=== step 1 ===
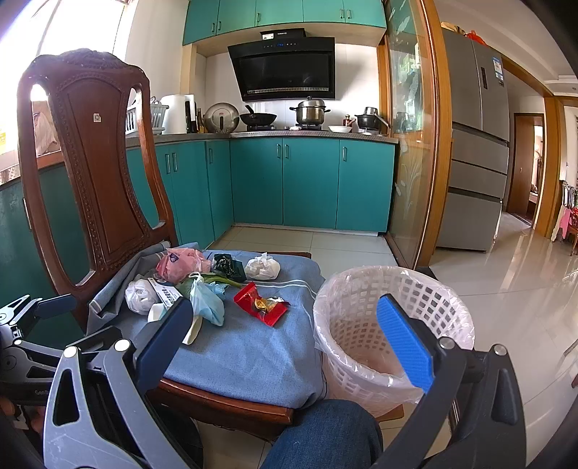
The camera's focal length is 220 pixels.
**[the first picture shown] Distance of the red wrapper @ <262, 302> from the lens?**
35.2 cm

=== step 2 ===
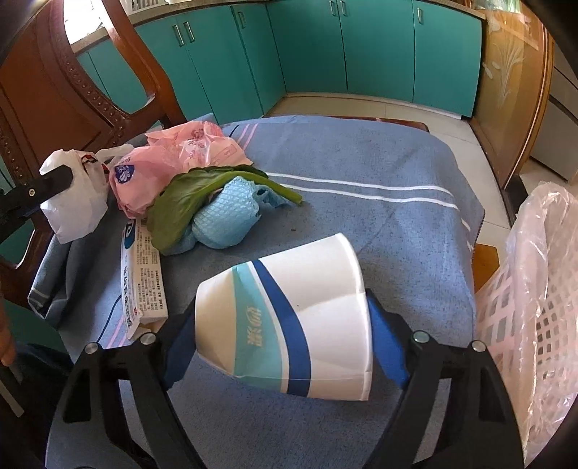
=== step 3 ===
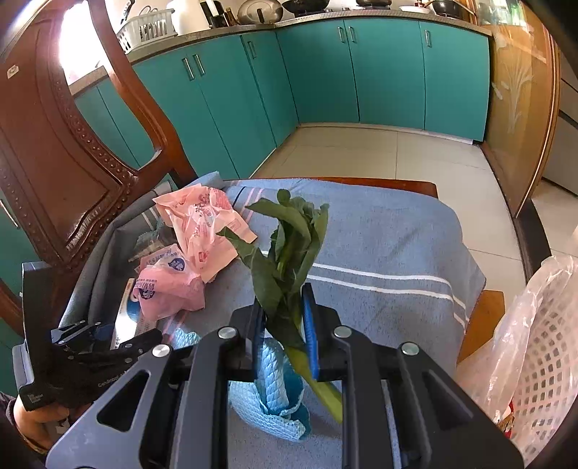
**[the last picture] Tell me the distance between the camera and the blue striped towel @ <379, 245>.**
19.1 cm

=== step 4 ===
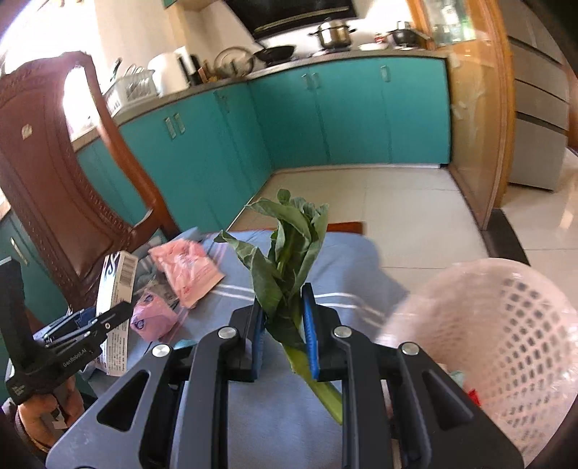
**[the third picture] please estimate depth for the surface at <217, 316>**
19.4 cm

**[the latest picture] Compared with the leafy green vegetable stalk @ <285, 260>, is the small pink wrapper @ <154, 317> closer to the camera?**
No

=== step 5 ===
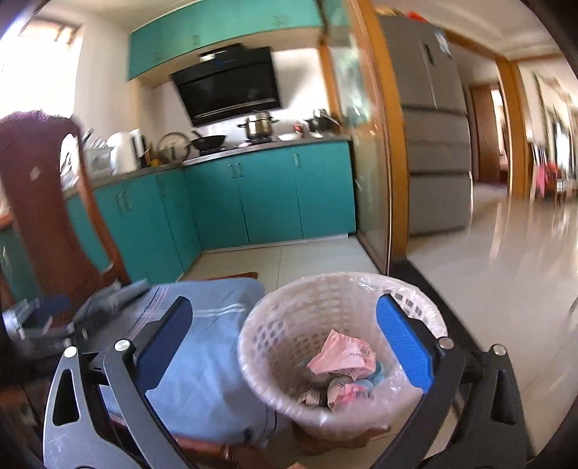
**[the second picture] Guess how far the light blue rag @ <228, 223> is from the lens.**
14.2 cm

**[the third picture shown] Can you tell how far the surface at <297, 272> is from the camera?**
10.9 cm

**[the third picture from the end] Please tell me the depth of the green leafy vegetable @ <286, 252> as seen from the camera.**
10.9 cm

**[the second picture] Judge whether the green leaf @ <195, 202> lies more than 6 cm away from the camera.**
Yes

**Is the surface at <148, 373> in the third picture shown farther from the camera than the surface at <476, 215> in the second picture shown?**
No

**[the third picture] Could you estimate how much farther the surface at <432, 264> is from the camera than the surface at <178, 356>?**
9.2 cm

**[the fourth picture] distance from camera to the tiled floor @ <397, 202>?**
103.7 cm

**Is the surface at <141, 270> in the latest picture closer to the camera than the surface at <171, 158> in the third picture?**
No

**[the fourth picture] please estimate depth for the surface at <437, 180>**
108.5 cm

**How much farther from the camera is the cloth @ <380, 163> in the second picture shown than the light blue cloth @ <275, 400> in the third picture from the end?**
9.5 cm

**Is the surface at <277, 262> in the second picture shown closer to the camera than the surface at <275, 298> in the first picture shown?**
Yes

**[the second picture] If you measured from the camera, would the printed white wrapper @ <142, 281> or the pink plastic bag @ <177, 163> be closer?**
The printed white wrapper

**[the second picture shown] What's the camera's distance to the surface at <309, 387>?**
7.8 cm

